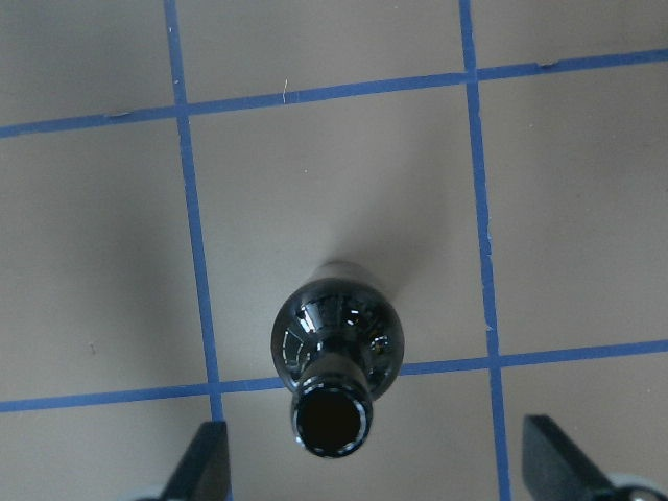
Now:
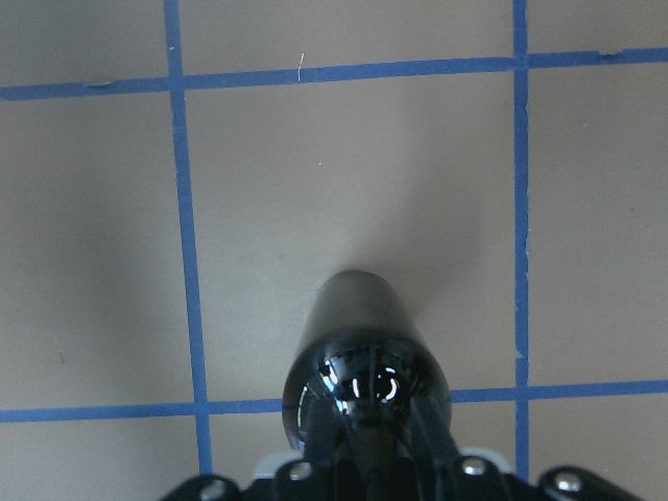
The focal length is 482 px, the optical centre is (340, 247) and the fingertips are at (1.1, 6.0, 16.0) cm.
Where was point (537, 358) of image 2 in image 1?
[505, 330]
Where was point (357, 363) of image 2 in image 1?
[327, 306]
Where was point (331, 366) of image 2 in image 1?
[306, 311]
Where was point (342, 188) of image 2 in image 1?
[325, 191]
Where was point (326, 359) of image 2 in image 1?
[301, 306]
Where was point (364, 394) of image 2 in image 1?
[332, 325]
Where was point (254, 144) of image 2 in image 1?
[249, 158]
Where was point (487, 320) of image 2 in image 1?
[459, 299]
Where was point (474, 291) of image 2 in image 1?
[445, 274]
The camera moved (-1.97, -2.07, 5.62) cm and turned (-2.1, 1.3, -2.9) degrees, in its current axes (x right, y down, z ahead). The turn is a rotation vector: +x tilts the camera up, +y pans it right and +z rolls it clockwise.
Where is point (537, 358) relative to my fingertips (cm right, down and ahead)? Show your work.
Match in image 1: (505, 330)
Lens distortion: small
Without the rotation = (505, 330) rotated by (2.1, -1.3, 2.9) degrees = (488, 319)
Disparity in x = 488 - 537 = -49 px
Pixels from centre = 488 - 340 = 148 px
Depth = (focal length * move right - pixels from centre * move ahead) / disparity = (482 * (-1.97) - 148 * 5.62) / (-49) = (-949.54 - 831.76) / (-49) = -1781.3 / (-49) = 36.4 cm
Right of the camera = (x - centre x) * depth / focal length = (537 - 340) * 36.4 / 482 = 14.9 cm
Down from the camera = (y - centre y) * depth / focal length = (358 - 247) * 36.4 / 482 = 8.4 cm
From the fingertips = (right, down, depth) - fingertips = (14.9, 8.4, 36.4) - (1.1, 6.0, 16.0) = (13.8, 2.4, 20.4) cm
Would the fingertips close on that exact spot? no
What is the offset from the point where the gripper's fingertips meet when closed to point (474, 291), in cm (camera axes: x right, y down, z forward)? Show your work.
Match in image 1: (445, 274)
Lens distortion: small
Without the rotation = (445, 274) rotated by (2.1, -1.3, 2.9) degrees = (432, 261)
Disparity in x = 432 - 474 = -42 px
Pixels from centre = 432 - 340 = 92 px
Depth = (focal length * move right - pixels from centre * move ahead) / disparity = (482 * (-1.97) - 92 * 5.62) / (-42) = (-949.54 - 517.04) / (-42) = -1466.58 / (-42) = 34.9 cm
Right of the camera = (x - centre x) * depth / focal length = (474 - 340) * 34.9 / 482 = 9.7 cm
Down from the camera = (y - centre y) * depth / focal length = (291 - 247) * 34.9 / 482 = 3.2 cm
From the fingertips = (right, down, depth) - fingertips = (9.7, 3.2, 34.9) - (1.1, 6.0, 16.0) = (8.6, -2.8, 18.9) cm
Would the fingertips close on that exact spot? no
